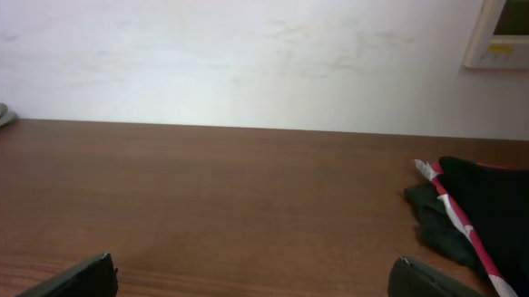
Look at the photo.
the black garment near [441, 236] left-right relation to gripper	right
the black garment near [441, 236] approach depth from the jaw tips (meters)	0.198
